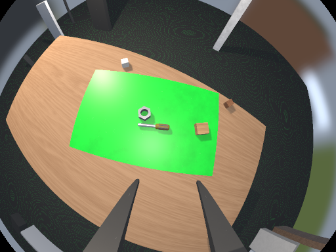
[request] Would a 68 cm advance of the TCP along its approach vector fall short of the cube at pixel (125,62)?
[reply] no
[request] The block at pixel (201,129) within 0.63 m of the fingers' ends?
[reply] yes
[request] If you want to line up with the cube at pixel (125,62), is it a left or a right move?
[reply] left
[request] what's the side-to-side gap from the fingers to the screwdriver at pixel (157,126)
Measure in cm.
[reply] 3.6 cm to the left
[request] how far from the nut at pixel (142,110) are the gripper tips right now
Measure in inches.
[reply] 11.7 in
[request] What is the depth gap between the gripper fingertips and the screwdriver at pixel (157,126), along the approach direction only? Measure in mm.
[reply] 256 mm
